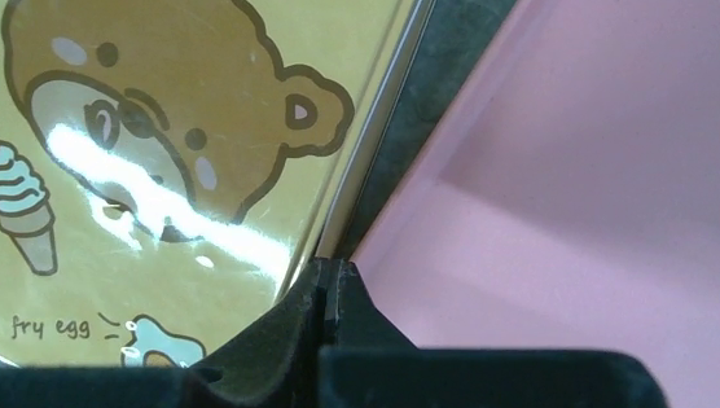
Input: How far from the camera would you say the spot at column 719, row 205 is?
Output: roughly 16.9 cm
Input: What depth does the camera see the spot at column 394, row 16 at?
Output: roughly 11.6 cm
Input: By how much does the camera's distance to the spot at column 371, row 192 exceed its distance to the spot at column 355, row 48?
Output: roughly 7.8 cm
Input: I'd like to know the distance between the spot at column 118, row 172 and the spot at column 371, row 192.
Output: roughly 8.5 cm
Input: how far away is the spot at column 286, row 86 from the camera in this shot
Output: roughly 12.5 cm
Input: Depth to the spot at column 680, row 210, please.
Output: roughly 17.3 cm
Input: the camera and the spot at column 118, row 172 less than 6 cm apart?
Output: no
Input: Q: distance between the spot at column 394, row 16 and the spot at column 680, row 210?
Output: roughly 11.5 cm
